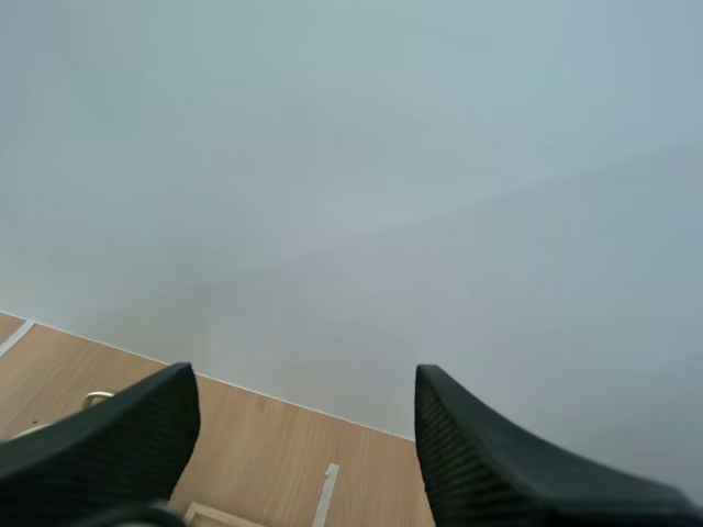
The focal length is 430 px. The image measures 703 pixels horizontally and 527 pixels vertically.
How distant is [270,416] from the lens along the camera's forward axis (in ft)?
1.754

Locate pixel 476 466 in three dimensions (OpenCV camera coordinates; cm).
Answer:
(2.1, 3.4, 7.2)

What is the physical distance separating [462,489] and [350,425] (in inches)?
19.36

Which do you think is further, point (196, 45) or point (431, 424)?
point (196, 45)

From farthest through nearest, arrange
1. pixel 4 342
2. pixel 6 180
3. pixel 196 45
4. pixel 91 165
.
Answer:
pixel 4 342 > pixel 6 180 > pixel 91 165 > pixel 196 45

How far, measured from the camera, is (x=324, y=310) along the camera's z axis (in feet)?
1.377

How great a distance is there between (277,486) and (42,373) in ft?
1.079

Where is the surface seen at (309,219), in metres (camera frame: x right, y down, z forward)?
(-0.037, -0.040, 0.350)

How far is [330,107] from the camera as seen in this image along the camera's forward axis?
0.284 m

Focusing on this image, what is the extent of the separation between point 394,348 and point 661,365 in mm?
234

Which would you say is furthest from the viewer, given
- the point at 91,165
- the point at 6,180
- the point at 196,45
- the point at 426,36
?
the point at 6,180

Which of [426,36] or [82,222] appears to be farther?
[82,222]

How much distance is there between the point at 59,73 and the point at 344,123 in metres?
0.220

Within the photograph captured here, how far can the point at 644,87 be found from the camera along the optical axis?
0.235 meters

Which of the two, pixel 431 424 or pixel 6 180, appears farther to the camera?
pixel 6 180

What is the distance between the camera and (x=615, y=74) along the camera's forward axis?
23.4 cm

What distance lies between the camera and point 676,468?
17.74 inches

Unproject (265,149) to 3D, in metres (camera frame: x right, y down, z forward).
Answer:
(-0.066, -0.088, 0.317)

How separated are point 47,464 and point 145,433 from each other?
28 millimetres

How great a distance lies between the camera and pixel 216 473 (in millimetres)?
475

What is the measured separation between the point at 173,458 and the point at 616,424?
0.463 m

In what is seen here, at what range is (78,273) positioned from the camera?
479 mm

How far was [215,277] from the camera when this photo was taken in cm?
42.6
